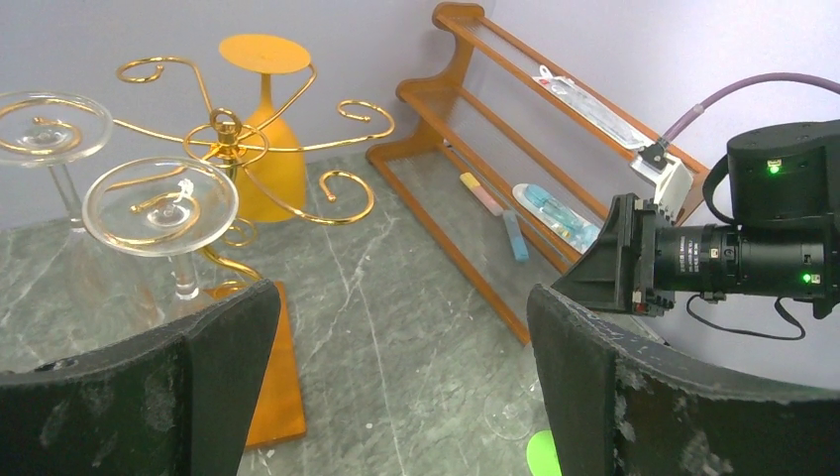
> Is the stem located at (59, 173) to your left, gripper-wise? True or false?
true
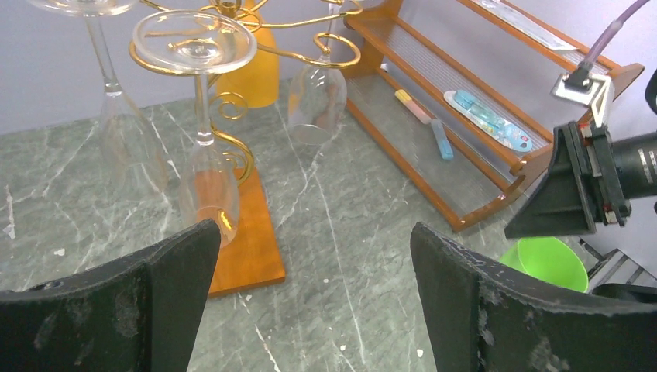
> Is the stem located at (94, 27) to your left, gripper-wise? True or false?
true
